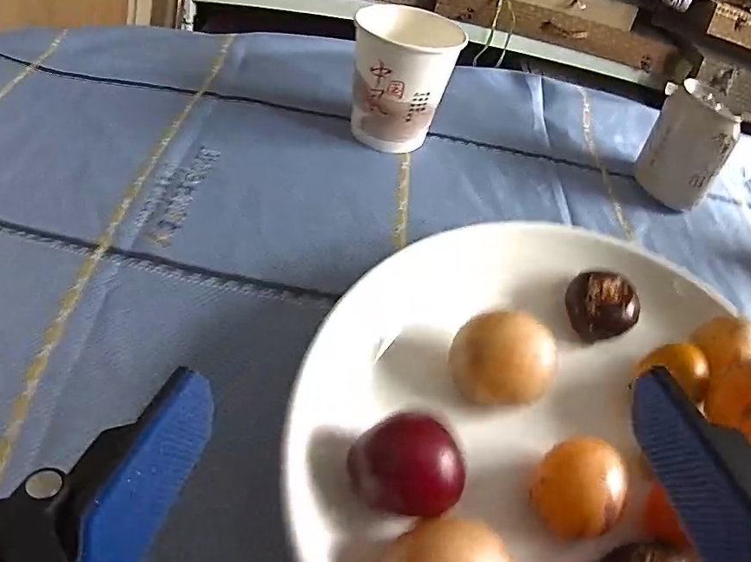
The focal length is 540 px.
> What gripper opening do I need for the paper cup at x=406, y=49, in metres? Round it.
~0.06 metres
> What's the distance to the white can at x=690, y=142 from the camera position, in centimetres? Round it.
~35 centimetres
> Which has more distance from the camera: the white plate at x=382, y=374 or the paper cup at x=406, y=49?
the paper cup
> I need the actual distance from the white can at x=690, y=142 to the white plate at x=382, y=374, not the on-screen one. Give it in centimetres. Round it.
~28 centimetres
